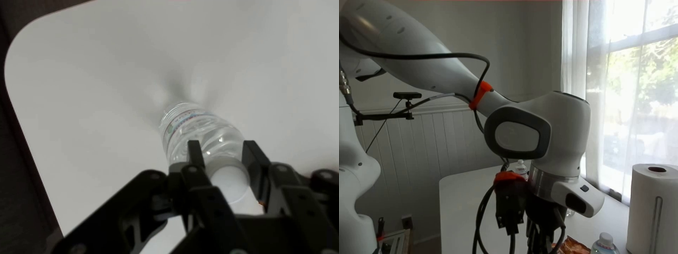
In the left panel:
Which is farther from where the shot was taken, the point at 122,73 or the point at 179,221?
the point at 179,221

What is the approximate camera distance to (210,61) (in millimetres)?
331

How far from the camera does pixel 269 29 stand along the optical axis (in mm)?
324

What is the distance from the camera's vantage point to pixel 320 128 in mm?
340

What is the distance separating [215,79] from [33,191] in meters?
0.744

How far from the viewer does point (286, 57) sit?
0.329 meters

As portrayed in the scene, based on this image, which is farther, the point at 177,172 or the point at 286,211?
the point at 177,172

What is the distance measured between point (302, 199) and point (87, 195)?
31.8 centimetres

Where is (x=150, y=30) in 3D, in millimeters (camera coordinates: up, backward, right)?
(121, -327, -24)

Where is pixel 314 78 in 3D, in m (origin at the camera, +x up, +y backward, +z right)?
(0.062, -0.331, 0.188)

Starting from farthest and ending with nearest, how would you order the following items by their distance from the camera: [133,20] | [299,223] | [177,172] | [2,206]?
[2,206] → [133,20] → [177,172] → [299,223]

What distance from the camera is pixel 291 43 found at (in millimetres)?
326

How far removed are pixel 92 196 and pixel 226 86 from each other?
23.5 cm

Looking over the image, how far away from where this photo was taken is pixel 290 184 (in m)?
0.110

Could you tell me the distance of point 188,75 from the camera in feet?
1.097

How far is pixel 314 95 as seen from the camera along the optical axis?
1.097 ft

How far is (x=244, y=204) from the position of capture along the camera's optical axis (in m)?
0.356

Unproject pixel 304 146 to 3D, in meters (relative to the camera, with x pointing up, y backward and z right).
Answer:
(-0.026, -0.344, 0.182)

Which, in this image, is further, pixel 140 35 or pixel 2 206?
pixel 2 206

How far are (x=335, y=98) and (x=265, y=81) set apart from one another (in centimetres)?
9.5

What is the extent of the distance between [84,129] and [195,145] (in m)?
0.230

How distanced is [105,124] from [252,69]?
20.4 cm

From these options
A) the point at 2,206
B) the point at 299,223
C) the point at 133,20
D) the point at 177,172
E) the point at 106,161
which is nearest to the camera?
the point at 299,223
